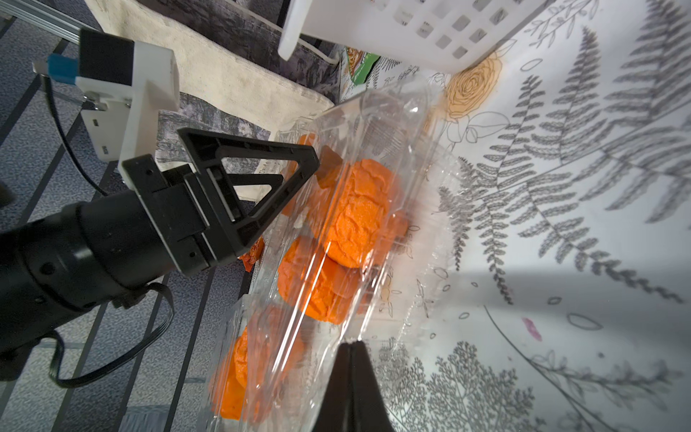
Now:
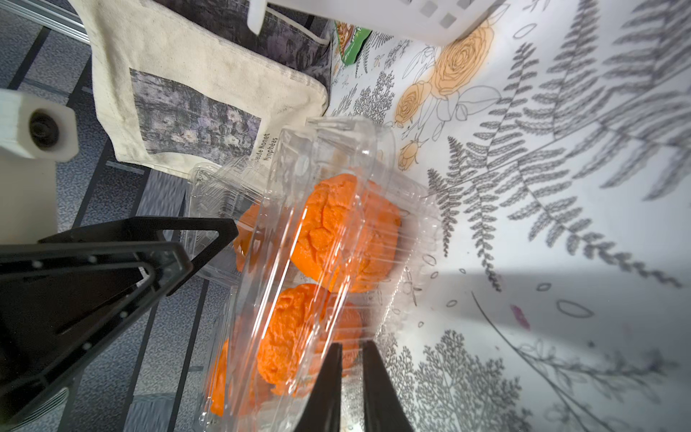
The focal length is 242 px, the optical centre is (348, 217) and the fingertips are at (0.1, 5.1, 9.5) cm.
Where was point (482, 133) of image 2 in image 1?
[492, 155]
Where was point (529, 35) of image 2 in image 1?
[535, 68]
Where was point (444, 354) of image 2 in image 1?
[457, 365]
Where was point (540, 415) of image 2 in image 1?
[554, 424]
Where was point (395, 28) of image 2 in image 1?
[411, 56]
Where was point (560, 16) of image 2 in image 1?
[564, 54]
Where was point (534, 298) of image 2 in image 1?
[545, 311]
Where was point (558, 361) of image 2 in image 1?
[569, 372]
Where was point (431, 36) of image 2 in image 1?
[443, 65]
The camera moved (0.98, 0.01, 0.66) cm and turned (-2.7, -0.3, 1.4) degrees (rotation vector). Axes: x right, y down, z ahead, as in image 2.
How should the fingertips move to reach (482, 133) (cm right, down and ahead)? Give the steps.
In image 1: (492, 155)
Lens distortion: small
Without the rotation = (492, 155) rotated by (2.7, 0.3, -1.4) degrees = (494, 139)
Disparity in x = 494 − 482 = 12 px
Pixels from centre = 494 − 348 = 146 px
Depth = (focal length × move right − pixels from centre × move ahead) ÷ disparity = (242 × 0.98 − 146 × 0.66) ÷ 12 = (237.16 − 96.36) ÷ 12 = 140.8 ÷ 12 = 11.7 cm
Right of the camera ≈ 6.4 cm
Down from the camera ≈ -3.9 cm
From the fingertips = (right, down, depth) − fingertips = (6.4, -3.9, 11.7) − (0.1, 5.1, 9.5) = (6.3, -9.0, 2.2) cm
Would closing now pinch that exact spot? no
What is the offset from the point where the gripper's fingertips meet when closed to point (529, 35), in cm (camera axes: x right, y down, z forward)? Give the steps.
In image 1: (535, 68)
Lens distortion: small, but non-square pixels can throw off triangulation
Depth ≈ 10.7 cm
Right of the camera ≈ 8.0 cm
Down from the camera ≈ -7.5 cm
From the fingertips = (right, down, depth) − fingertips = (8.0, -7.5, 10.7) − (0.1, 5.1, 9.5) = (7.9, -12.6, 1.2) cm
Would closing now pinch that exact spot? no
